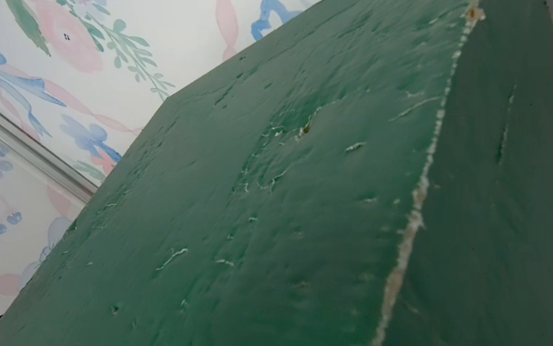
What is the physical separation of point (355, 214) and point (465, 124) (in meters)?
0.046

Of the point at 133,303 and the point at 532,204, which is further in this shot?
the point at 133,303

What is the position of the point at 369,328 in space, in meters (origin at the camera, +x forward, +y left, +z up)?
(0.092, -0.022, -0.033)

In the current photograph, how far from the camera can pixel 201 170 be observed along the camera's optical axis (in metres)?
0.231

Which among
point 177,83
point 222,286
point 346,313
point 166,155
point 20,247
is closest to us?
point 346,313

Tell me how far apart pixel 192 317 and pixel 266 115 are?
0.107 m

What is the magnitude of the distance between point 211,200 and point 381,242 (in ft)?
0.350

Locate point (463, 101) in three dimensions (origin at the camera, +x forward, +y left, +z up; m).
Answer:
(0.130, -0.062, 0.022)

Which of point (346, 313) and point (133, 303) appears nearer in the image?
point (346, 313)

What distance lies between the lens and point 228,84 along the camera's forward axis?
0.305 meters

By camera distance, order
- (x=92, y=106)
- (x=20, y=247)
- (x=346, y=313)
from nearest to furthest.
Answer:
(x=346, y=313), (x=92, y=106), (x=20, y=247)

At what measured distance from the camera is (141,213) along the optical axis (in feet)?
0.839

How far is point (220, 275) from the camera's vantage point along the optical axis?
14.8 cm

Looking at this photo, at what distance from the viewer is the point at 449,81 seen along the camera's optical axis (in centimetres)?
12.8

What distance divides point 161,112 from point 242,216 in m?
0.257

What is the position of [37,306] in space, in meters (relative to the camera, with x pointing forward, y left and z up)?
(0.276, 0.153, -0.081)

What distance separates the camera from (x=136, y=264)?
0.210 meters

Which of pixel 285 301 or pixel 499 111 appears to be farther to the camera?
pixel 499 111

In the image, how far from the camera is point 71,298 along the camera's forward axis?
24.7cm

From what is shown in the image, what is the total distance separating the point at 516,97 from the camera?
156 mm

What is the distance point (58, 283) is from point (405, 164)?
0.831 ft

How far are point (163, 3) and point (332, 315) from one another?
0.373 m

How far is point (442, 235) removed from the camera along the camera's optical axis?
0.357 feet
